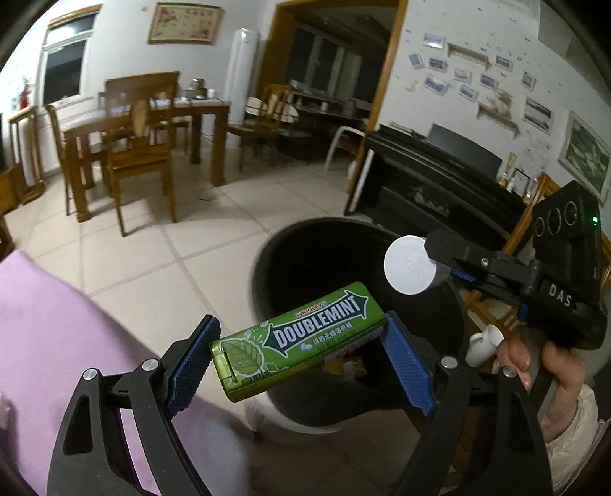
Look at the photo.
Question: Find the depth of the round black trash bin at <275, 260>.
Answer: 10.4 in

Question: Which has more distance from the camera: the spot at <256, 377> or the spot at <155, 166>?
Answer: The spot at <155, 166>

Question: Find the distance between the round black trash bin at <275, 260> and the green rectangular Doublemint gum box at <300, 342>.
Answer: 6.9 in

Question: Tell me how far into the scene the spot at <172, 389> sits, measured from the camera.
Answer: 2.4 in

Question: Camera distance of the green rectangular Doublemint gum box at <300, 342>?
Answer: 3.8 in

Question: How far is the spot at <287, 187> from me, looking through this camera?
Answer: 89.9 in

Question: The spot at <301, 171> or the spot at <328, 224>: which one is nearer the camera?
Answer: The spot at <328, 224>

Question: Please tell me the depth of the spot at <376, 155> as seen from the camera.
Answer: 69.5 in

